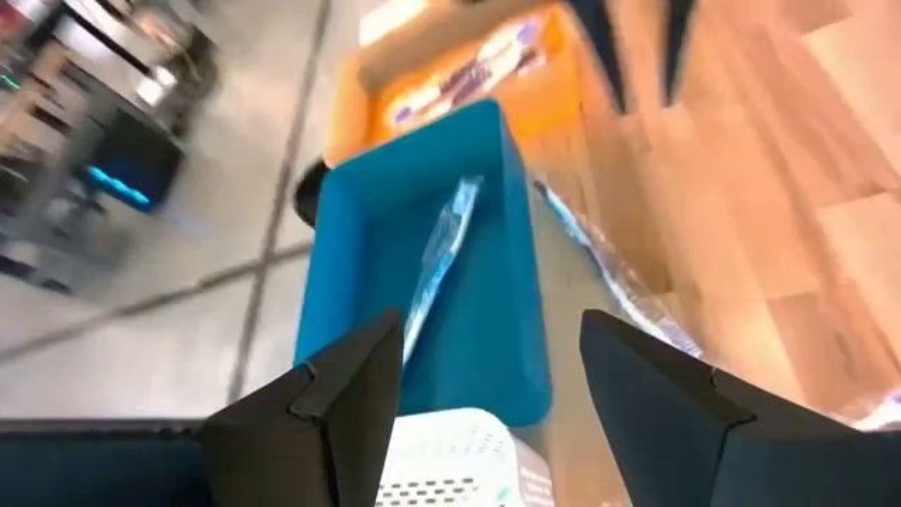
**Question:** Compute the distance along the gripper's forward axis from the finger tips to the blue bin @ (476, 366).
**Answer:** 19.7 centimetres or so.

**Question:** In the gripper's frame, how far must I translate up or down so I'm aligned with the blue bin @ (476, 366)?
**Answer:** Shift 13.9 centimetres down.

